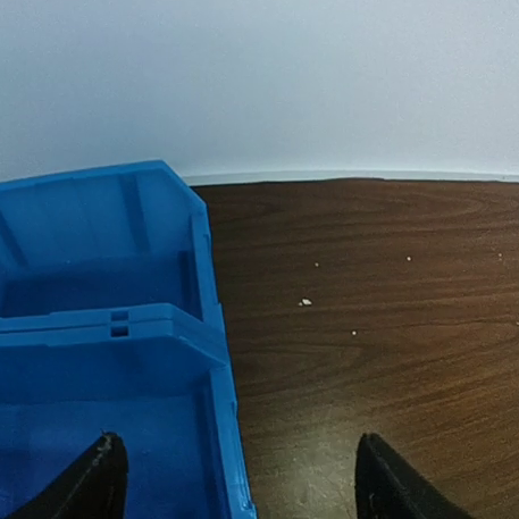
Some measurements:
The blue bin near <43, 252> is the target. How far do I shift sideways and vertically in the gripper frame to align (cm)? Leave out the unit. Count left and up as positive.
20.3, -5.6
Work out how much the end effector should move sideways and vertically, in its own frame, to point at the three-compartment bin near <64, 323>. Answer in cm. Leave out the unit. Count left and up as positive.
10.8, -3.9
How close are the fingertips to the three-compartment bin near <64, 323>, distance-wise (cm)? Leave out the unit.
16.4
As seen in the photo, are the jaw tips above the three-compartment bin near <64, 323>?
no
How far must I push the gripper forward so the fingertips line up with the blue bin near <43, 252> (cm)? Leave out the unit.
26.5
